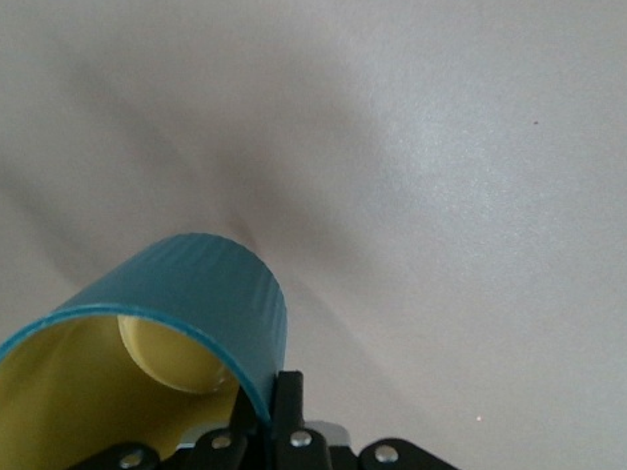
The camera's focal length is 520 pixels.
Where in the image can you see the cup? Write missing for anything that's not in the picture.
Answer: (137,356)
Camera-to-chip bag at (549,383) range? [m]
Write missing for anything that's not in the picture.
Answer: missing
